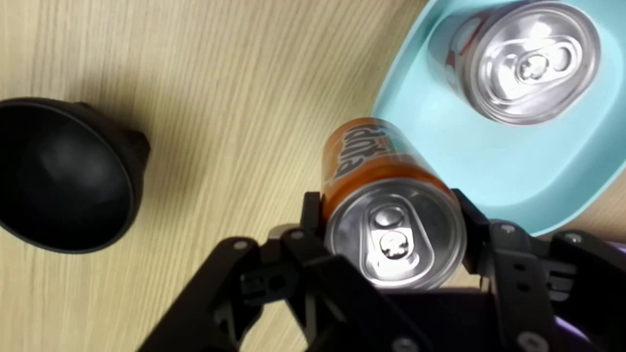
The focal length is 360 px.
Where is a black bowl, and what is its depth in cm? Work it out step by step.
Pixel: (64, 176)
Endpoints: (75, 102), (75, 253)
Size in pixels = 253 - 102 = 151 px
Physical size ≈ 11.9 cm
Depth = focal length · physical size / size in pixels = 360 · 11.9 / 151 = 28.4 cm
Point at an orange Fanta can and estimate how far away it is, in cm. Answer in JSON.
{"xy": [364, 151], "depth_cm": 15.7}
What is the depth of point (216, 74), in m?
0.287
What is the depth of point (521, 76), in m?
0.162
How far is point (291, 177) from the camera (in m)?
0.318
